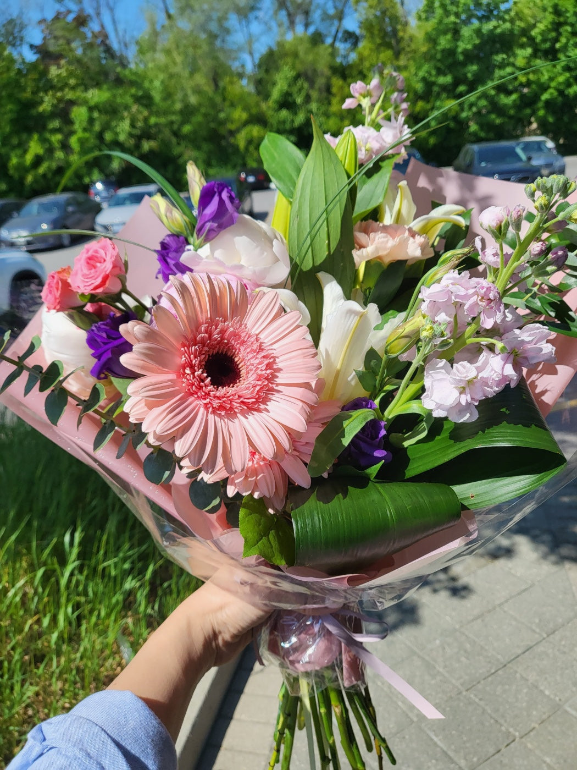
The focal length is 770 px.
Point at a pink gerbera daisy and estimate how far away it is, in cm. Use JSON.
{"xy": [221, 374], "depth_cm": 43.5}
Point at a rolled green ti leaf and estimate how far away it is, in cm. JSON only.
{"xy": [484, 452], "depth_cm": 48.2}
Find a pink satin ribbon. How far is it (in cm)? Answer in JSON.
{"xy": [378, 664], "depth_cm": 58.2}
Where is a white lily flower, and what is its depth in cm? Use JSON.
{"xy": [346, 340], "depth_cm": 46.0}
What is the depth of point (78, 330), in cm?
50.2
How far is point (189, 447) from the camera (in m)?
0.403
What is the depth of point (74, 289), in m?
0.487
